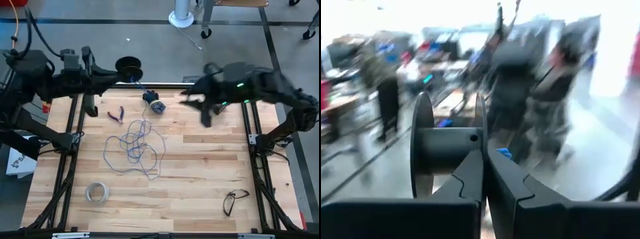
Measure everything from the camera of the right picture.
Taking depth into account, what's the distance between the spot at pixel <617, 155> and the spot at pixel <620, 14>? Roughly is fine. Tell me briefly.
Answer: About 3.2 m apart.
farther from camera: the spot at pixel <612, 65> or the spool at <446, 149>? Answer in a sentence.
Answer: It's the spot at pixel <612, 65>.
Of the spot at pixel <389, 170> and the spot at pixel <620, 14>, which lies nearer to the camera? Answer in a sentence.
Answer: Pretty sure it's the spot at pixel <389, 170>.
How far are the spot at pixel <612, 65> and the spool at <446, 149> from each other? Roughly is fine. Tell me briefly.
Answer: Estimated: 5.5 m.
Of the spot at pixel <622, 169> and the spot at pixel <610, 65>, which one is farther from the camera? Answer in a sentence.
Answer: The spot at pixel <610, 65> sits farther back.
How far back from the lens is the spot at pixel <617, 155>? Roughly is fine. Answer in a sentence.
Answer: That's 2.7 m.
